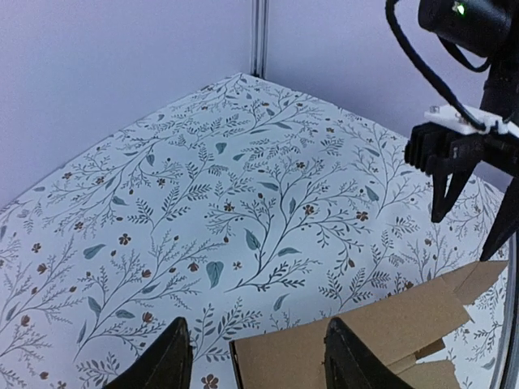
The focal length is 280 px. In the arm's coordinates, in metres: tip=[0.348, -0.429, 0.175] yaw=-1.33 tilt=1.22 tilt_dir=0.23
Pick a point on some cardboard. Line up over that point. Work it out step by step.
Cardboard: pixel (285, 358)
Going straight down, the gripper lands at: (251, 365)
Offset right in the picture: about 0.023 m
Offset up in the picture: about 0.006 m
Picture right, in the arm's axes = (cos(yaw), sin(yaw)) = (cos(-1.33), sin(-1.33)) = (0.238, -0.971)
Picture up, in the arm's axes = (-sin(yaw), cos(yaw)) = (0.971, 0.238)
Move = offset right * picture right + offset up * picture up = 0.023 * (0.238, -0.971) + 0.006 * (0.971, 0.238) = (0.011, -0.021) m
New position = tip + move = (0.348, -0.429) + (0.011, -0.021) = (0.359, -0.450) m
Distance to move = sqrt(0.011^2 + (-0.021)^2) = 0.024 m
Lined up already (within 0.02 m)? 0.024 >= 0.02, so no
